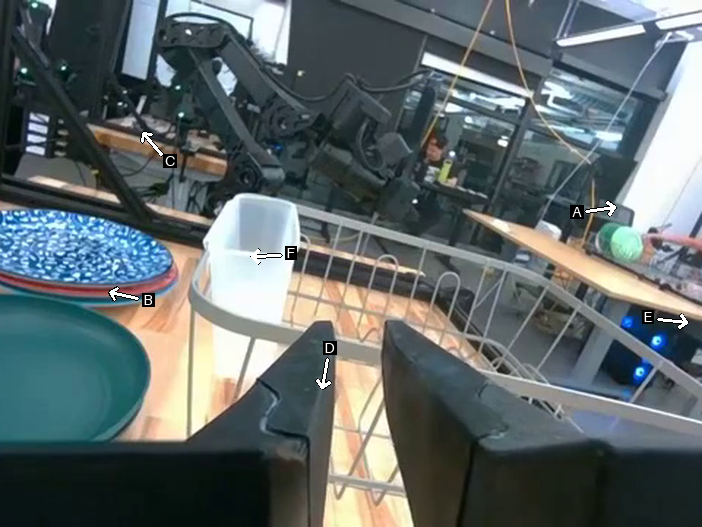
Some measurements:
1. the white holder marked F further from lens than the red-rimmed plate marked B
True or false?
False
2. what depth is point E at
289.3 centimeters
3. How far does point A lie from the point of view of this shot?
379.4 centimeters
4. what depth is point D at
7.2 centimeters
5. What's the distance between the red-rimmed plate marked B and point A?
408.5 centimeters
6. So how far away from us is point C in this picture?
193.9 centimeters
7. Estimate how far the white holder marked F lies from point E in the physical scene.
331.3 centimeters
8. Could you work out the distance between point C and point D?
213.1 centimeters
